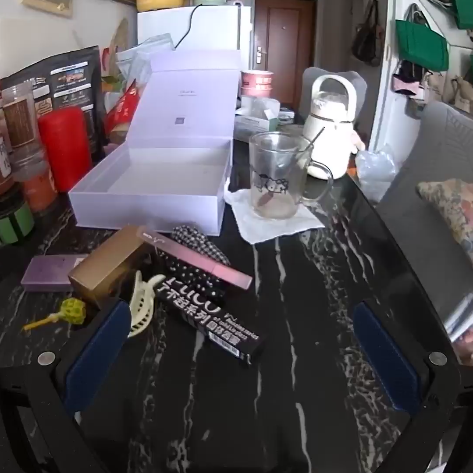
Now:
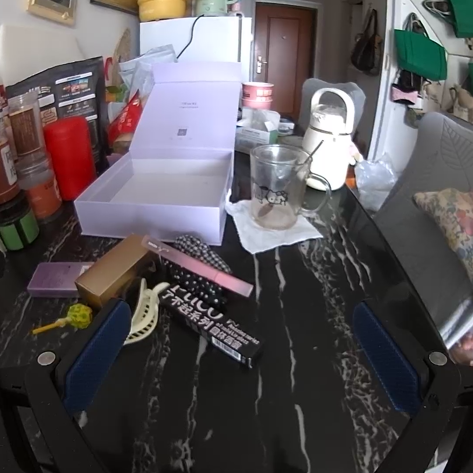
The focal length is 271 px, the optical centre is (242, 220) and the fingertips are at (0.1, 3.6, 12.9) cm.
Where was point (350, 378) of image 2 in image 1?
[354, 376]
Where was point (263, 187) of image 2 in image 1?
[262, 176]
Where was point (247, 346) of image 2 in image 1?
[245, 342]
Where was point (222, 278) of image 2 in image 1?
[220, 269]
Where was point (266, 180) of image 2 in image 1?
[266, 169]
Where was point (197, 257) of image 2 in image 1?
[194, 248]
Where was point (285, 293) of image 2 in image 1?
[285, 286]
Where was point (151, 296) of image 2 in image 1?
[146, 289]
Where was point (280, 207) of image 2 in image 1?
[280, 195]
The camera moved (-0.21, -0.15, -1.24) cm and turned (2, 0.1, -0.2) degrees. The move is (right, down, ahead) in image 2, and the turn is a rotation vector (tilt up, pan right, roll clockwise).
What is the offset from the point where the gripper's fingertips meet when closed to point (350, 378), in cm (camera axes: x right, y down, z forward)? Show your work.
In image 1: (354, 376)
Lens distortion: too large to triangulate
Depth by eye ≈ 20.3 cm
Right of the camera ≈ 10.0 cm
Down from the camera ≈ 14.6 cm
Offset = (right, down, depth) - fingertips = (10.0, 14.6, 20.3) - (0.1, 3.6, 12.9) = (9.9, 11.0, 7.4) cm
Between the fingers? no
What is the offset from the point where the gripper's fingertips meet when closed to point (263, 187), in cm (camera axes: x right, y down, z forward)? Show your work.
In image 1: (262, 176)
Lens distortion: small
Corrected for the turn = (262, 176) rotated by (-2, -0.1, 0.2) degrees = (262, 186)
Parallax in x = 262 - 263 = -1 px, too small to triangulate
Depth by eye ≈ 35.8 cm
Right of the camera = (x - centre x) · depth / focal length = (263 - 242) · 35.8 / 271 = 2.8 cm
Down from the camera = (y - centre y) · depth / focal length = (187 - 220) · 35.8 / 271 = -4.4 cm
Offset = (right, down, depth) - fingertips = (2.8, -4.4, 35.8) - (0.1, 3.6, 12.9) = (2.7, -8.0, 22.9) cm
Between the fingers? no
